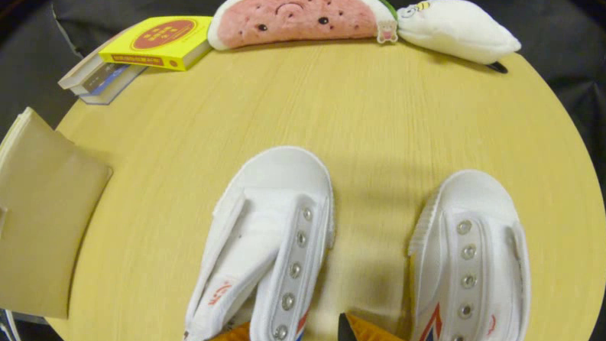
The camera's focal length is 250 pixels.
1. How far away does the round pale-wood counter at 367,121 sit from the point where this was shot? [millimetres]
Estimated at 243 mm.
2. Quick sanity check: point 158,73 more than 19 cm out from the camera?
Yes
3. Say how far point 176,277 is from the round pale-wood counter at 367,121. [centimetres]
I get 24.6 cm.
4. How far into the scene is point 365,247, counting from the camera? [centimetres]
Close to 16.8 cm.
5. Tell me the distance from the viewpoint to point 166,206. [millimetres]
Depth: 215 mm.
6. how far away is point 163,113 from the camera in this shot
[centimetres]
Looks like 31.0 cm.
